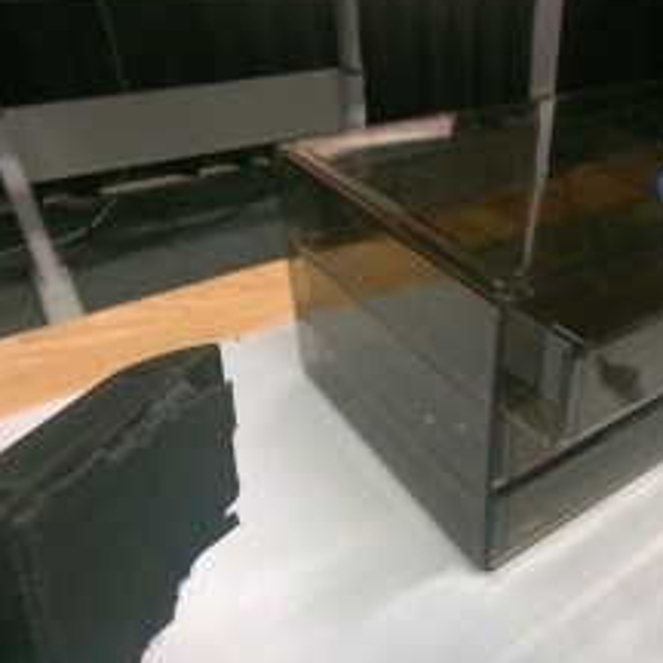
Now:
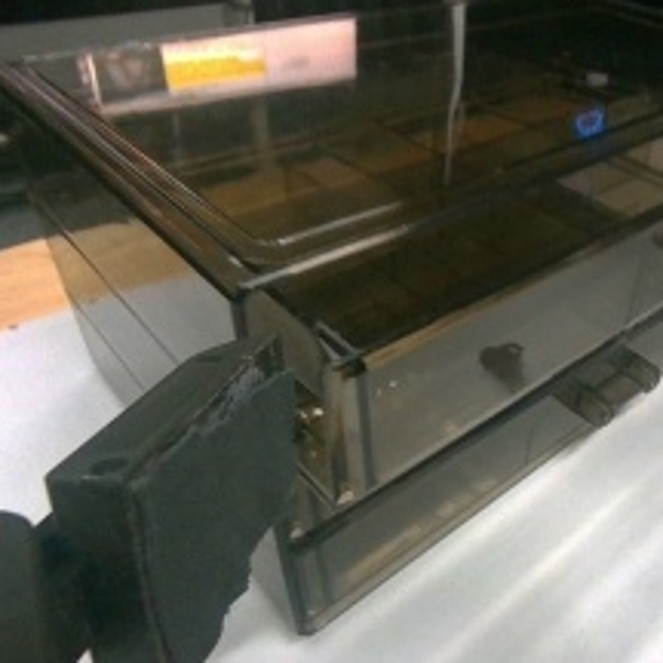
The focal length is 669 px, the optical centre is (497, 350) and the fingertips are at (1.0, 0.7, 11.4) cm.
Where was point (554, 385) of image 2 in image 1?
out of view
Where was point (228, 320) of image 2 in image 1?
[493, 322]
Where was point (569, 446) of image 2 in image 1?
out of view
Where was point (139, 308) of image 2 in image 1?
[389, 319]
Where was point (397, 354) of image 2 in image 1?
[601, 347]
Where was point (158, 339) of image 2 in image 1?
[405, 340]
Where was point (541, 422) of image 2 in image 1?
[662, 426]
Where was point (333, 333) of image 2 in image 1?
[565, 330]
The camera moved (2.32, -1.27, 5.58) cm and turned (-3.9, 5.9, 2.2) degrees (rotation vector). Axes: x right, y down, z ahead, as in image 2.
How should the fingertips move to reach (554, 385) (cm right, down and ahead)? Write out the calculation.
In image 1: out of view, so can't triangulate
Depth: about 19.2 cm
Right of the camera = (x - centre x) * depth / focal length = (554 - 497) * 19.2 / 669 = 1.6 cm
Down from the camera = (y - centre y) * depth / focal length = (385 - 350) * 19.2 / 669 = 1.0 cm
Offset = (right, down, depth) - fingertips = (1.6, 1.0, 19.2) - (1.0, 0.7, 11.4) = (0.6, 0.3, 7.8) cm
If I closed now, would that point be between the fingertips? no
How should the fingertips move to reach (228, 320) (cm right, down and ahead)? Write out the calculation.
In image 1: (493, 322)
Lens distortion: small
Corrected for the turn = (493, 322) rotated by (3.9, -5.9, -2.2) degrees = (422, 277)
Shift in x = 422 - 228 = 194 px
Pixels from centre = 422 - 497 = -75 px
Depth = (focal length * move right - pixels from centre * move ahead) / shift = (669 * 2.32 - (-75) * 5.58) / 194 = (1552.08 - (-418.5)) / 194 = 1970.58 / 194 = 10.2 cm
Right of the camera = (x - centre x) * depth / focal length = (228 - 497) * 10.2 / 669 = -4.1 cm
Down from the camera = (y - centre y) * depth / focal length = (320 - 350) * 10.2 / 669 = -0.5 cm
Offset = (right, down, depth) - fingertips = (-4.1, -0.5, 10.2) - (1.0, 0.7, 11.4) = (-5.1, -1.2, -1.2) cm
If I closed now, would that point be between the fingertips? no
